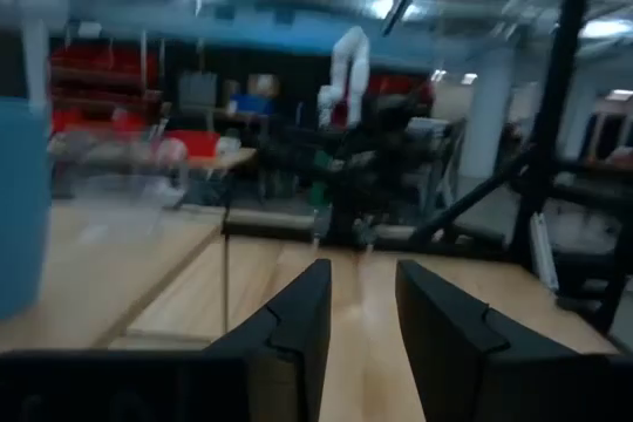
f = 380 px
Prompt: I'm trying to aim at the light-blue cup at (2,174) — tell me the sideways and up/down shift. Use millimetres.
Response: Left 160mm and up 15mm

Prompt: Robot, how far forward along the tool axis is the light-blue cup from your fingertips (millimetres)?
Response: 67mm

